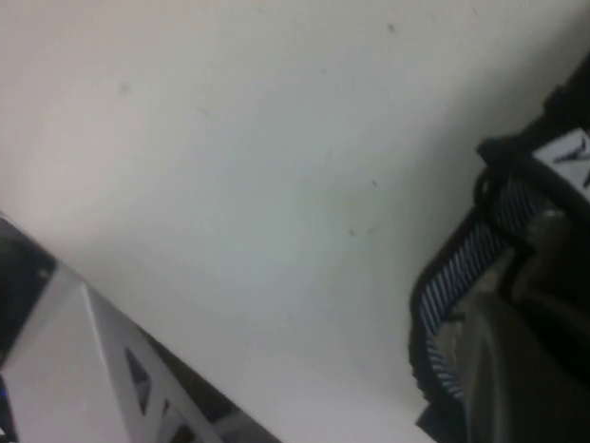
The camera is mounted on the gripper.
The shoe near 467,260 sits 26 centimetres from the camera.
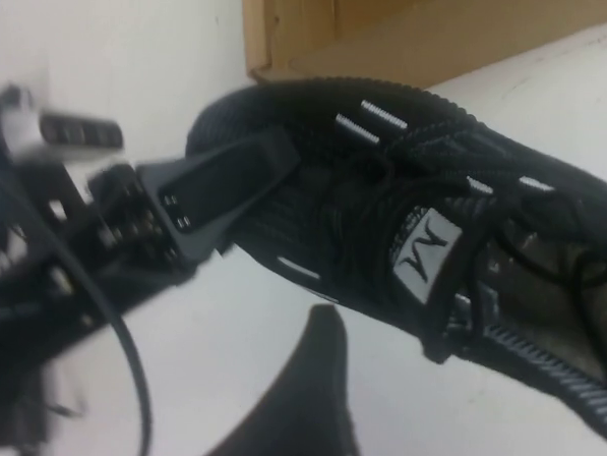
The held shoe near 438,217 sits 20 centimetres from the camera.
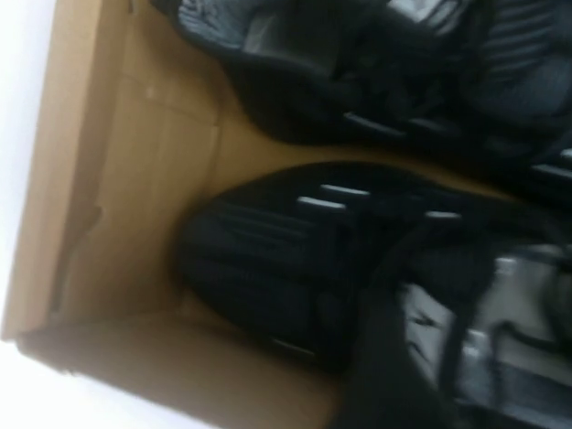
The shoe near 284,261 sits 26 centimetres from the camera.
